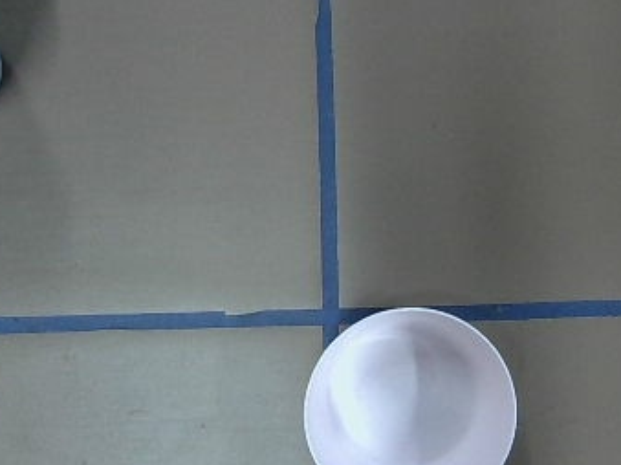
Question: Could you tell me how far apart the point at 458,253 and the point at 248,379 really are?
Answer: 14.9 cm

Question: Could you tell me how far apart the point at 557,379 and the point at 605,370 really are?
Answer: 3.0 cm

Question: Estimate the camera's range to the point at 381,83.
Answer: 51.1 cm

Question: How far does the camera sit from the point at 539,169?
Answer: 50.8 cm

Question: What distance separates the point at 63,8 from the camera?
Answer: 51.9 cm

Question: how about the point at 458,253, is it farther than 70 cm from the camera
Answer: nope

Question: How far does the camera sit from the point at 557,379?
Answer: 50.9 cm

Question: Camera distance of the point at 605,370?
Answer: 50.7 cm

